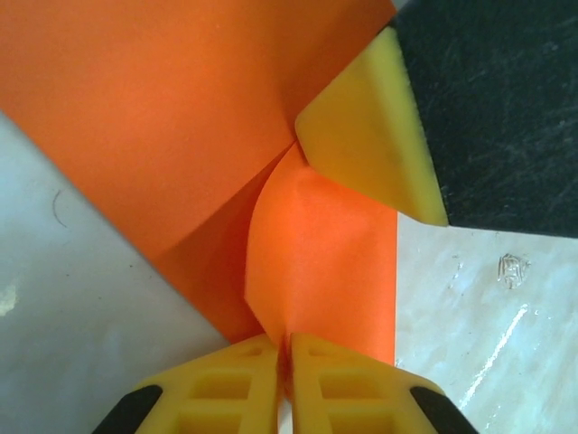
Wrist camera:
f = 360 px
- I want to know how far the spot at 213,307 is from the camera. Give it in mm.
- 86 millimetres.
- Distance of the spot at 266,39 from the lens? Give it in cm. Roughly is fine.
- 9 centimetres.
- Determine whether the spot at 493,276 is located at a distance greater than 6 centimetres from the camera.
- Yes.
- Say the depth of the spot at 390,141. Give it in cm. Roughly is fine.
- 6 centimetres.
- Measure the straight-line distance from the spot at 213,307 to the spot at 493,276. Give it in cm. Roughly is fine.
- 10 centimetres.
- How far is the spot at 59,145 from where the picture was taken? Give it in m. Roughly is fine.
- 0.07 metres.
